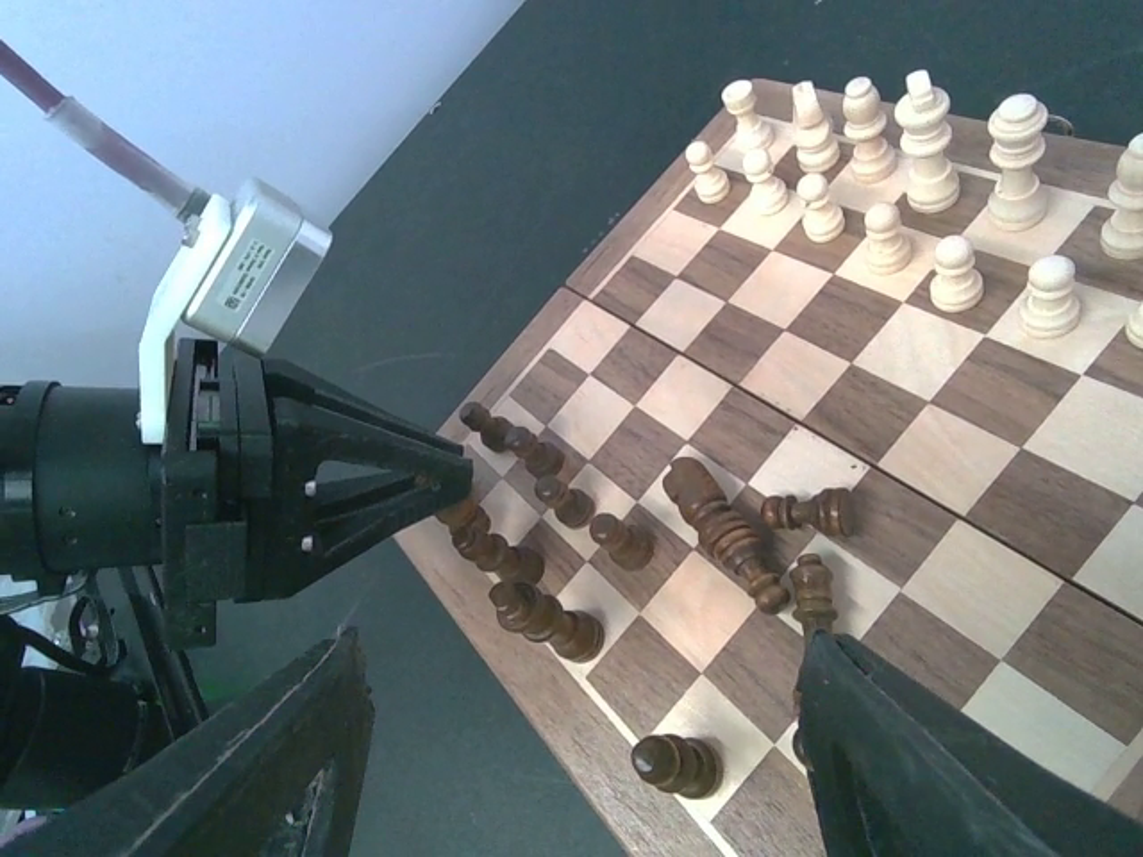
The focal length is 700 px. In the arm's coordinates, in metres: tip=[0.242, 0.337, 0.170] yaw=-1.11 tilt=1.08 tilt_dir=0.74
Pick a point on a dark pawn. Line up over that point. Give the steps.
Dark pawn: pixel (681, 766)
Going straight down, the gripper lands at: (803, 775)
Gap right in the picture ≈ -0.027 m
Gap up in the picture ≈ 0.001 m
Picture right, in the arm's axes = (cos(yaw), sin(yaw)) = (cos(-1.11), sin(-1.11)) = (0.445, -0.896)
Picture up, in the arm's axes = (-sin(yaw), cos(yaw)) = (0.896, 0.445)
Move = gap right * picture right + gap up * picture up = -0.027 * (0.445, -0.896) + 0.001 * (0.896, 0.445) = (-0.011, 0.025) m
Target = tip + move = (0.242, 0.337) + (-0.011, 0.025) = (0.231, 0.362) m
Distance to move = sqrt((-0.011)^2 + 0.025^2) = 0.027 m
Lined up to begin with (within 0.02 m)? 0.027 >= 0.02, so no
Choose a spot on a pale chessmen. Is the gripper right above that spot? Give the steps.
Pale chessmen: pixel (922, 108)
Going straight down, the gripper lands at: (803, 775)
Gap right in the picture ≈ 0.082 m
Gap up in the picture ≈ 0.189 m
Picture right, in the arm's axes = (cos(yaw), sin(yaw)) = (cos(-1.11), sin(-1.11)) = (0.445, -0.896)
Picture up, in the arm's axes = (-sin(yaw), cos(yaw)) = (0.896, 0.445)
Move = gap right * picture right + gap up * picture up = 0.082 * (0.445, -0.896) + 0.189 * (0.896, 0.445) = (0.206, 0.011) m
Target = tip + move = (0.242, 0.337) + (0.206, 0.011) = (0.448, 0.348) m
Distance to move = sqrt(0.206^2 + 0.011^2) = 0.206 m
Lined up (within 0.02 m)? 0.206 >= 0.02, so no
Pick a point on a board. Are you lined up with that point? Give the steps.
Board: pixel (724, 340)
Going straight down, the gripper lands at: (803, 775)
Gap right in the picture ≈ -0.004 m
Gap up in the picture ≈ 0.160 m
Picture right, in the arm's axes = (cos(yaw), sin(yaw)) = (cos(-1.11), sin(-1.11)) = (0.445, -0.896)
Picture up, in the arm's axes = (-sin(yaw), cos(yaw)) = (0.896, 0.445)
Move = gap right * picture right + gap up * picture up = -0.004 * (0.445, -0.896) + 0.160 * (0.896, 0.445) = (0.142, 0.075) m
Target = tip + move = (0.242, 0.337) + (0.142, 0.075) = (0.384, 0.412) m
Distance to move = sqrt(0.142^2 + 0.075^2) = 0.161 m
Lined up (within 0.02 m)? 0.161 >= 0.02, so no
